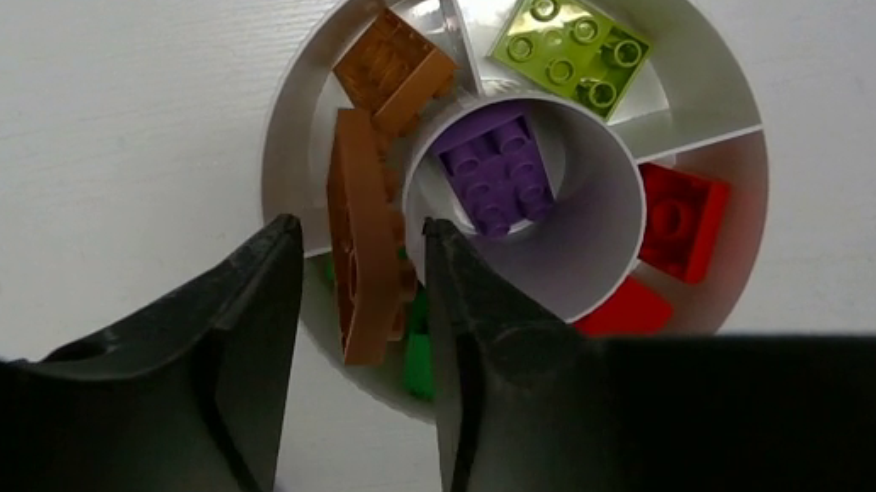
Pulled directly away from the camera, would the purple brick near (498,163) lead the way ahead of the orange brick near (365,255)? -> Yes.
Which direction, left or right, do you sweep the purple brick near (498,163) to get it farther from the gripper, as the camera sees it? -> Right.
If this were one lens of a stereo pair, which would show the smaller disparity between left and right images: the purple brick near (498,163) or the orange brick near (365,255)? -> The purple brick.
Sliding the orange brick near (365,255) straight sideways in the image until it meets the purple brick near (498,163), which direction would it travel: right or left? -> Right.
